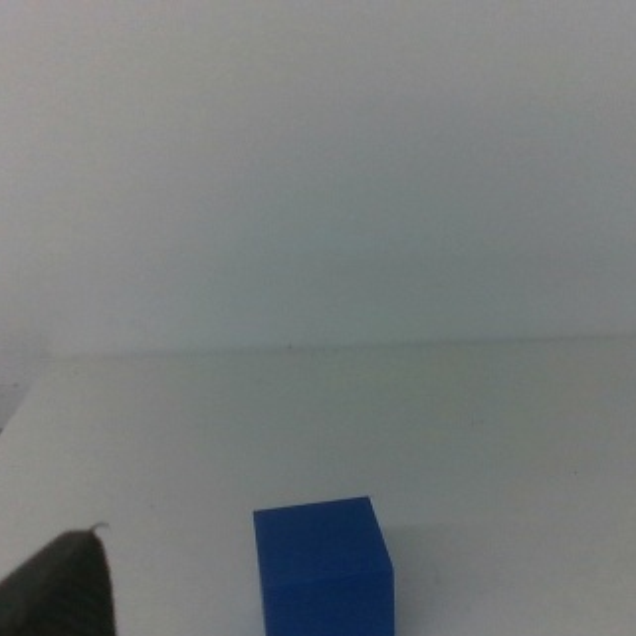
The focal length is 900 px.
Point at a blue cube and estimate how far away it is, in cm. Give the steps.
Location: (327, 597)
Edges: (262, 598), (394, 585)
Apparent span = √((394 − 262)² + (598 − 585)²) = 133 px
Real span ≈ 4.9 cm
Depth = focal length × real span ÷ apparent span = 900 × 4.9 ÷ 133 = 33.2 cm
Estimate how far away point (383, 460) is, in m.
0.502
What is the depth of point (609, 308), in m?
0.631
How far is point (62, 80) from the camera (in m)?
0.549
